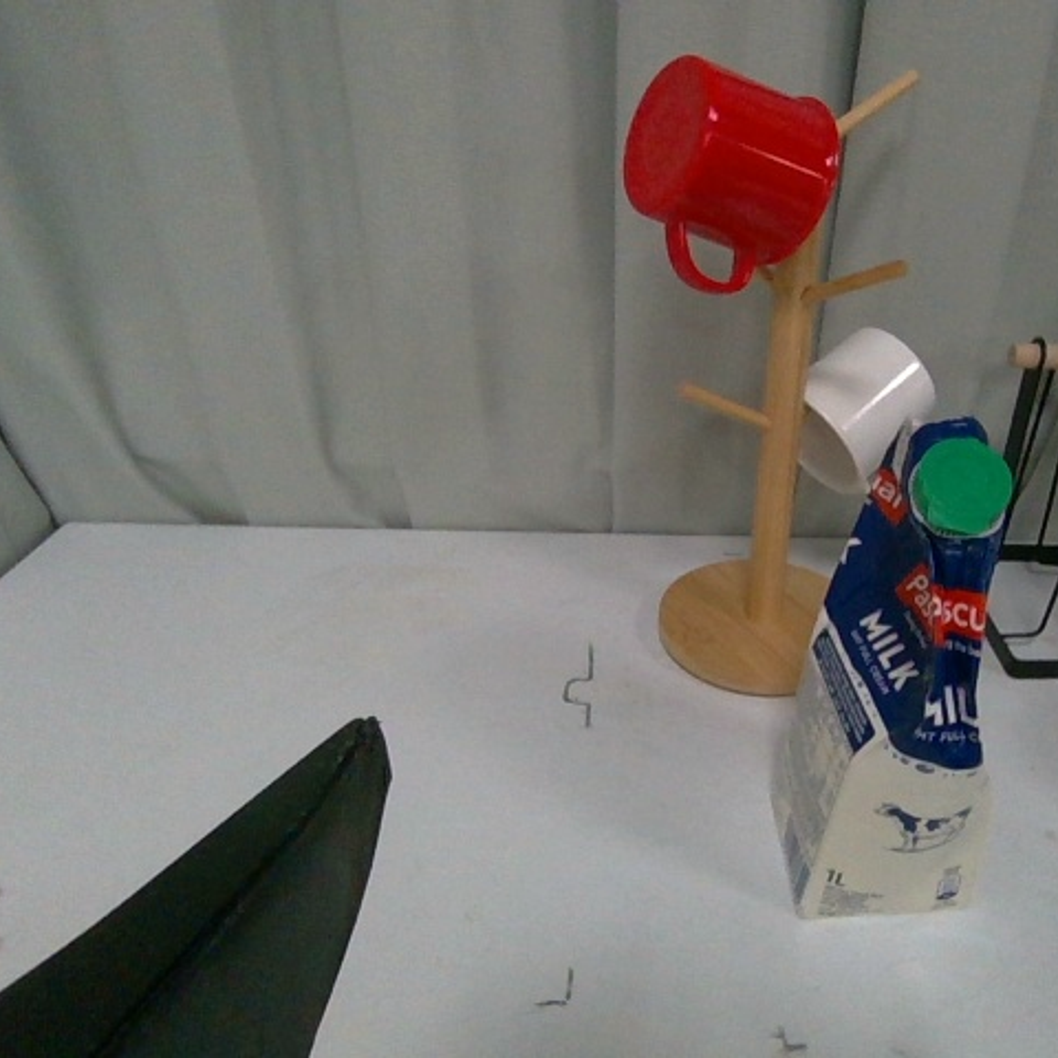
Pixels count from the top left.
Hey, how wide's the cup near [730, 159]? Roughly is fine. Don't use digits. Answer: nine centimetres
Planning a pinch grasp on the green cap: how wide is it? Roughly is fine. Don't use digits. Answer: three centimetres
